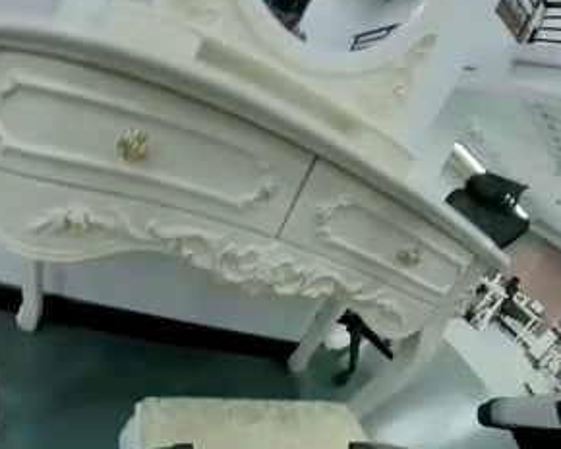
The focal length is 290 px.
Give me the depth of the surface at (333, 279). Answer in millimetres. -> 446 millimetres
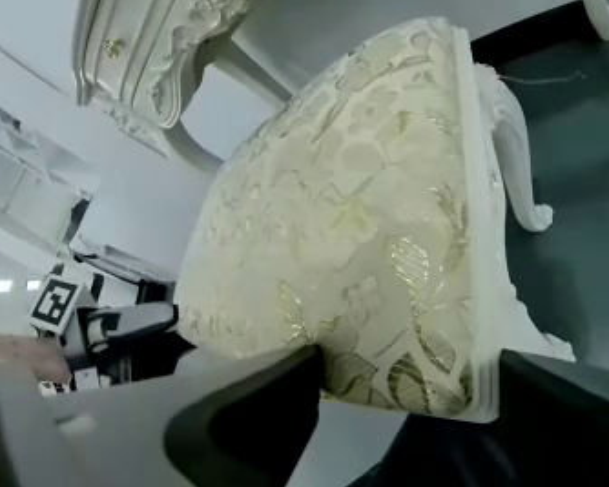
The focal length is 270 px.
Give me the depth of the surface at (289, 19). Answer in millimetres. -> 684 millimetres
